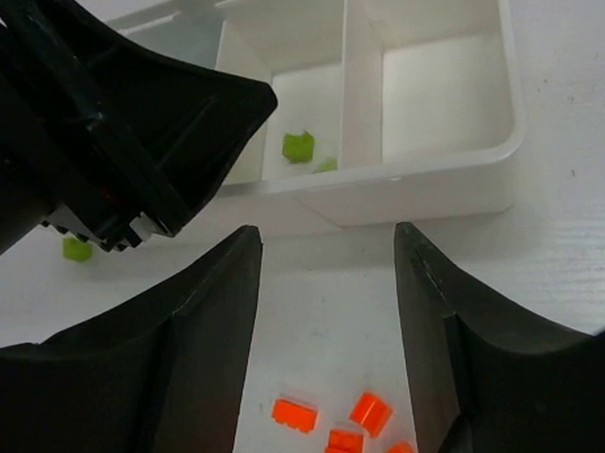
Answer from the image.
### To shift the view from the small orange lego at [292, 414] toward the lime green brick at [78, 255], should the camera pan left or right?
left

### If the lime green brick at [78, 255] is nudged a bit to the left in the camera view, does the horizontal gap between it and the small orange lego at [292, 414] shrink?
no

